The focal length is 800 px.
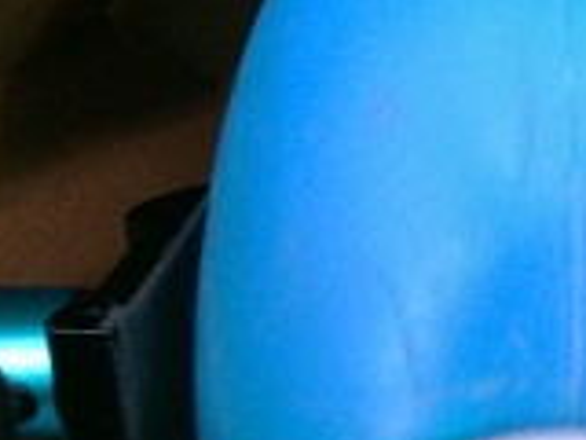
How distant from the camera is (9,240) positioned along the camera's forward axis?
0.347 feet

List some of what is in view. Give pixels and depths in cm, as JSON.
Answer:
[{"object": "blue bulb", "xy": [521, 177], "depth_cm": 6.1}]

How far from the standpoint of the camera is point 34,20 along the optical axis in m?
0.151

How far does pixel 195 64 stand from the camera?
0.215 metres

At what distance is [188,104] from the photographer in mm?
195

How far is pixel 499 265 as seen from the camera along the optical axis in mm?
61

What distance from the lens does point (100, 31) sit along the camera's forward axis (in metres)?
0.197

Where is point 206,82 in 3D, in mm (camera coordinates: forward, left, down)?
(213, 22, -36)

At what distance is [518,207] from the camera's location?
61 millimetres

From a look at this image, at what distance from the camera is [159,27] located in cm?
21.2
